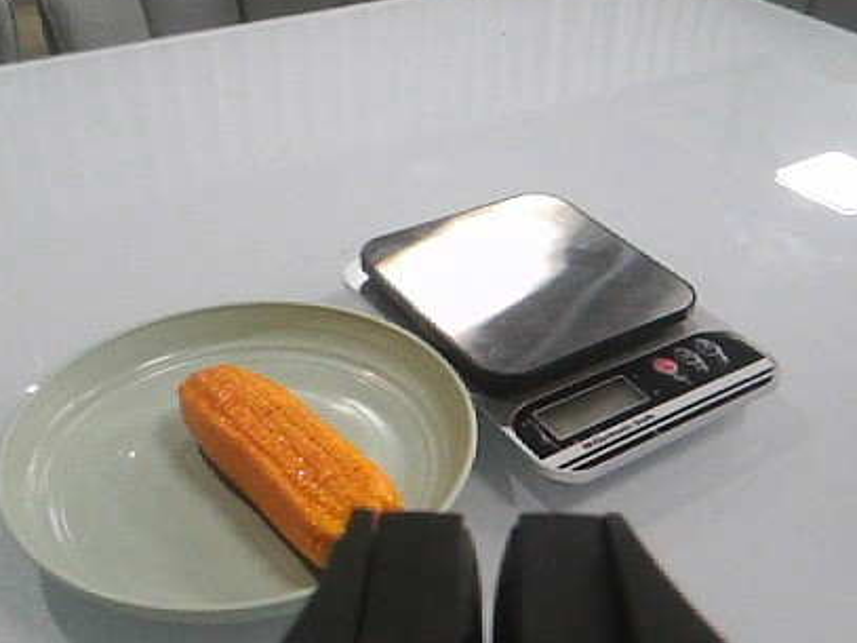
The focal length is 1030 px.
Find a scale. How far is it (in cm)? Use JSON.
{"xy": [584, 348], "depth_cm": 48.8}
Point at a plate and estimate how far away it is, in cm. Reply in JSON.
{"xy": [112, 496], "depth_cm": 43.4}
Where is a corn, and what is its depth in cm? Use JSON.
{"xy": [289, 462], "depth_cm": 40.5}
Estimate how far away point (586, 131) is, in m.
0.779
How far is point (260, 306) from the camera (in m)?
0.519
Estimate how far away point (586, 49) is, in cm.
91.9
